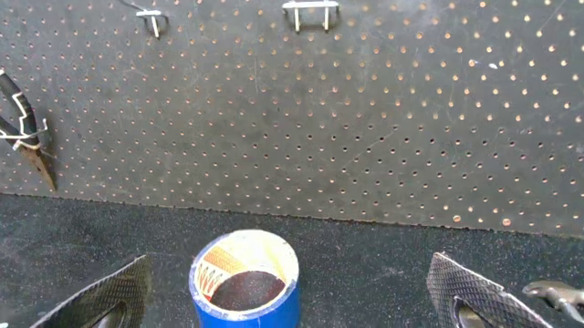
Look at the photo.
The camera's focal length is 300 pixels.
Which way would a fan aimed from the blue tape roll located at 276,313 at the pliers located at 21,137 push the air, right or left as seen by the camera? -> left
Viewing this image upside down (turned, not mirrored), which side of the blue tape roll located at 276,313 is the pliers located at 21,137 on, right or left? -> right
